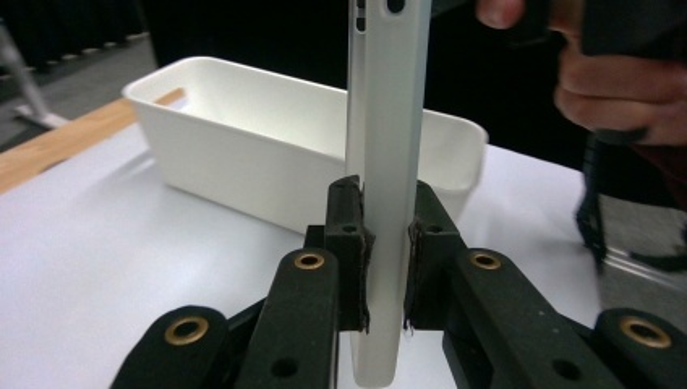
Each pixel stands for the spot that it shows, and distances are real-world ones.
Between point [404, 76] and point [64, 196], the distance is 363mm.
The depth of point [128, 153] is 369mm.
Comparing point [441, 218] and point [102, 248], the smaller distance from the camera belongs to point [441, 218].
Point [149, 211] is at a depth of 309mm.
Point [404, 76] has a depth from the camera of 65mm.
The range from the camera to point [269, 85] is 323mm.
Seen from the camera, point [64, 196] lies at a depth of 314mm.
